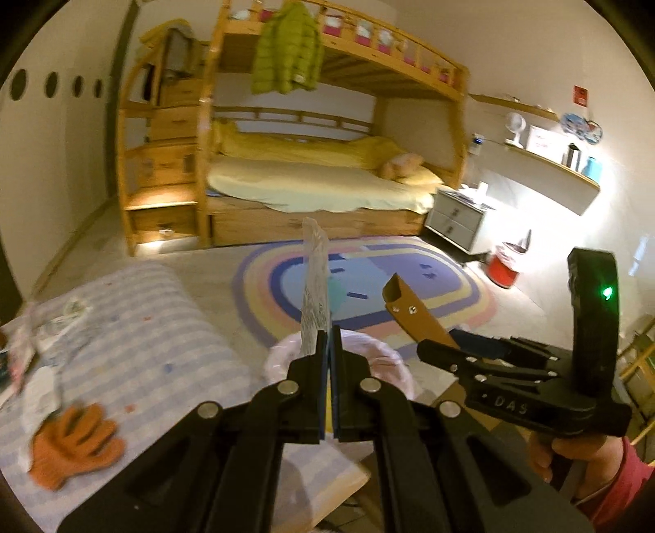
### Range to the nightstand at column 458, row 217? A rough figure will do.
152 centimetres

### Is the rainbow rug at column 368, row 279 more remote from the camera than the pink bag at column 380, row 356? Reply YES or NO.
YES

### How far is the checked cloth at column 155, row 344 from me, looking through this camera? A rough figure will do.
25 centimetres

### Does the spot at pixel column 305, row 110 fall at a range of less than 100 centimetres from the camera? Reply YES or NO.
NO

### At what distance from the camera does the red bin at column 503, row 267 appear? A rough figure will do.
139 centimetres

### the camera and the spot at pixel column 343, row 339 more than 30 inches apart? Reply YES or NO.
NO

